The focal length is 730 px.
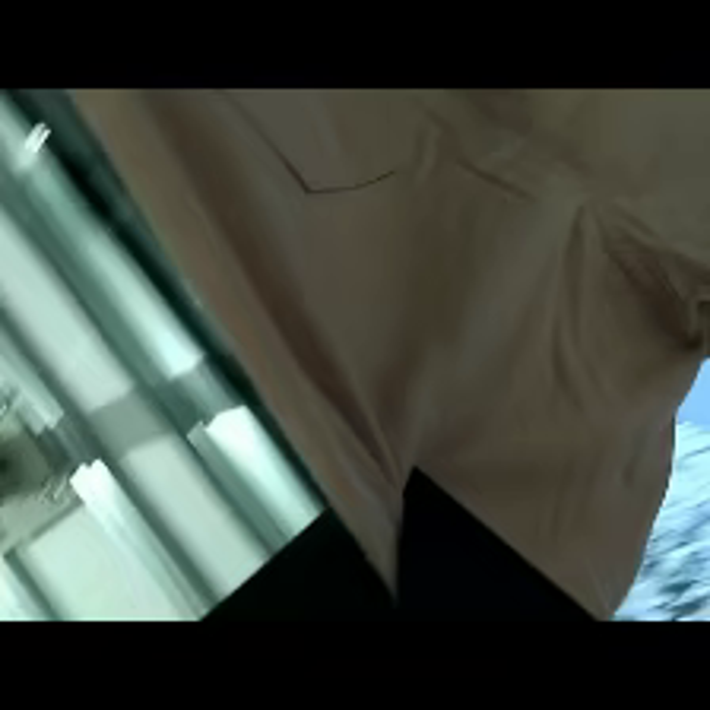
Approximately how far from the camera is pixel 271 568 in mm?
114

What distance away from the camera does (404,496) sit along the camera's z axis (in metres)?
0.146
